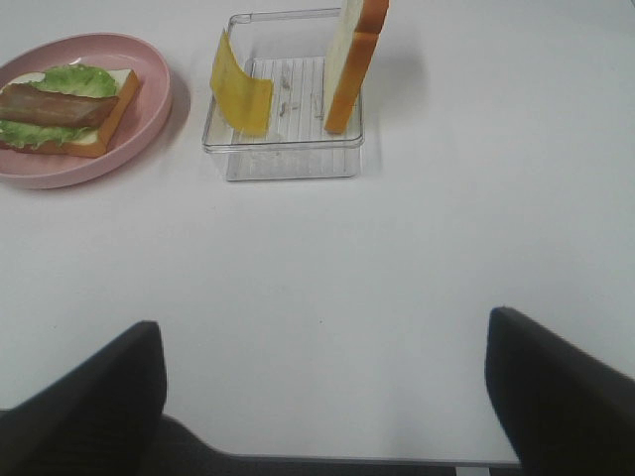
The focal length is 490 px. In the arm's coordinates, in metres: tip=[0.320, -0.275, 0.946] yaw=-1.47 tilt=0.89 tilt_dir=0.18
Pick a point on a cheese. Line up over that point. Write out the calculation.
Cheese: pixel (242, 93)
Where the gripper would land: (340, 447)
Gap right in the image ≈ -0.089 m
Gap up in the image ≈ 0.323 m
Image right, in the arm's axes = (cos(yaw), sin(yaw)) = (cos(-1.47), sin(-1.47)) = (0.101, -0.995)
Image up, in the arm's axes = (-sin(yaw), cos(yaw)) = (0.995, 0.101)
Move = gap right × image right + gap up × image up = -0.089 × (0.101, -0.995) + 0.323 × (0.995, 0.101) = (0.312, 0.121) m
New position = tip + move = (0.320, -0.275) + (0.312, 0.121) = (0.632, -0.154) m
Length of the move = √(0.312² + 0.121²) = 0.335 m
Lined up before moving (within 0.02 m)? 0.335 ≥ 0.02, so no
